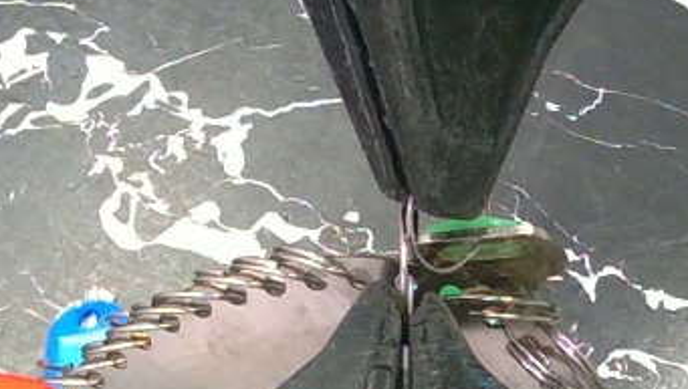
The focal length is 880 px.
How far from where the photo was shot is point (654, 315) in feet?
0.771

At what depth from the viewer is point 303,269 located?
158 mm

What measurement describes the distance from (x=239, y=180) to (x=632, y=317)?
0.399 ft

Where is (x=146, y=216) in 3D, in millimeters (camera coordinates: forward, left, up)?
(264, 58, -7)

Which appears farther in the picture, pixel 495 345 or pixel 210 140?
pixel 210 140

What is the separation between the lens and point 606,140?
0.264m

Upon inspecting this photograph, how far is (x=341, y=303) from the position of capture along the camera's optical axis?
156mm

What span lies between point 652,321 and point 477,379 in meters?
0.155

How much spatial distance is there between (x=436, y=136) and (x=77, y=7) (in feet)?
0.730

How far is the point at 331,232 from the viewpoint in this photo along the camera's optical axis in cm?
25.6

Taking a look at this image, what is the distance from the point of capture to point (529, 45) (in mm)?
123

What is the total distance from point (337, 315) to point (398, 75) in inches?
2.34

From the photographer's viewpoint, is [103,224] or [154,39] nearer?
[103,224]

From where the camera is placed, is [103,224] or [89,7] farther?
[89,7]

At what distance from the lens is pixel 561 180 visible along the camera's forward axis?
25.8cm

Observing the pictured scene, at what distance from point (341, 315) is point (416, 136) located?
0.050 meters

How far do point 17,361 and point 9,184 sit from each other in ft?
0.189

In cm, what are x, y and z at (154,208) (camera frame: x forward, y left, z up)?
(26.4, 5.6, -0.4)

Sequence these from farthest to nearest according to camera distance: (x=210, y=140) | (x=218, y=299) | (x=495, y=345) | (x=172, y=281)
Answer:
(x=210, y=140)
(x=172, y=281)
(x=218, y=299)
(x=495, y=345)

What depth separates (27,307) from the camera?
252 mm

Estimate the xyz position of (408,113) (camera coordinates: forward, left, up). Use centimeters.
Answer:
(11.4, -0.9, 1.1)

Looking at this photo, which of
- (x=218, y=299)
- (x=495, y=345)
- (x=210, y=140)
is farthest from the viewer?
(x=210, y=140)

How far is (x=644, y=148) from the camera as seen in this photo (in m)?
0.262
